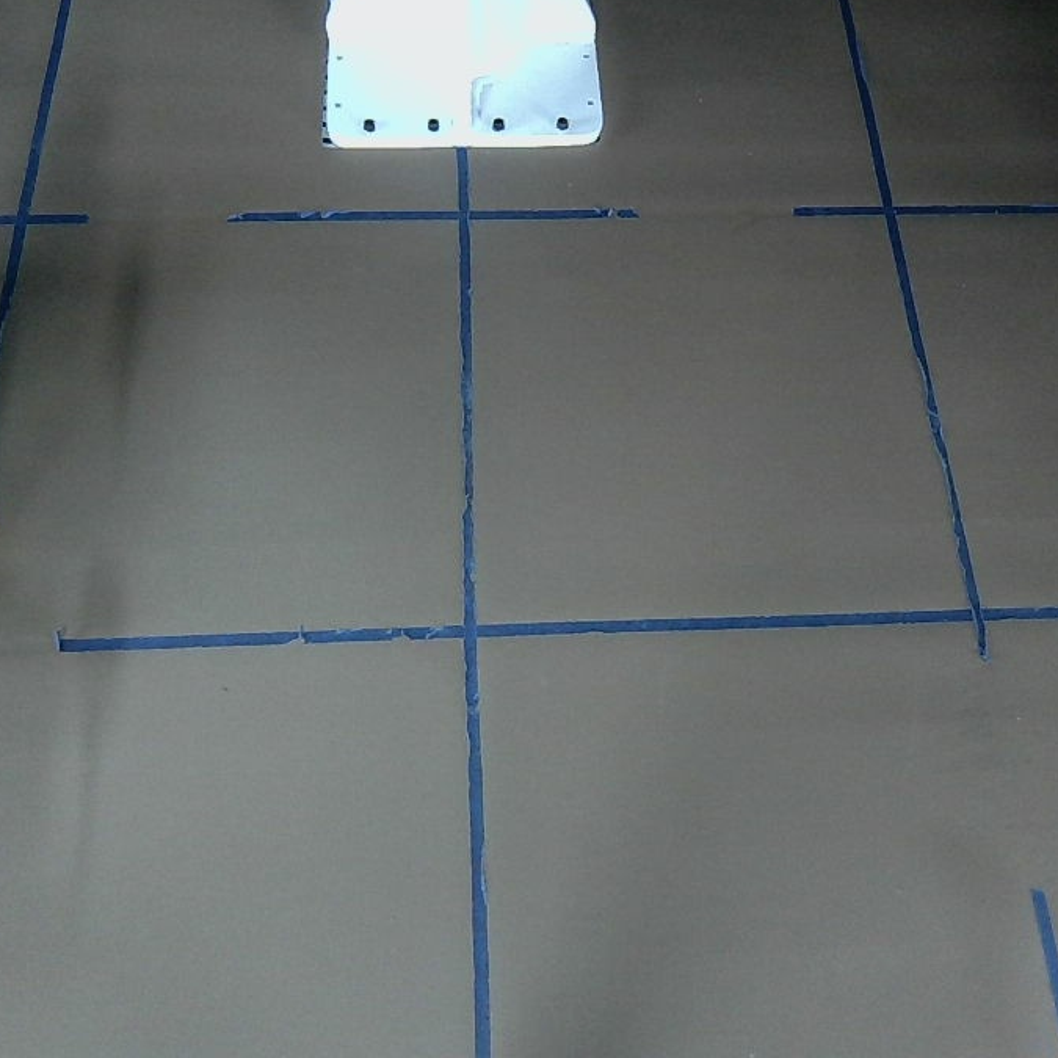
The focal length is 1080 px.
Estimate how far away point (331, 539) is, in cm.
85.9
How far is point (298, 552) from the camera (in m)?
0.855
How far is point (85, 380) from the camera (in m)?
0.911
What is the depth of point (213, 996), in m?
0.725
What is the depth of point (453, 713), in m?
0.810
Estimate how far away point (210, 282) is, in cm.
95.6
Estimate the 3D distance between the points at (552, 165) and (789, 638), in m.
0.494
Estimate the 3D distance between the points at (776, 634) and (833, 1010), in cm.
26.7
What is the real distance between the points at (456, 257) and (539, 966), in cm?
59.0
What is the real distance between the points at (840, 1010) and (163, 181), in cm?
88.8
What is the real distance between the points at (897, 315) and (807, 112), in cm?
24.2
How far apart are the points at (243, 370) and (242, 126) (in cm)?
27.0
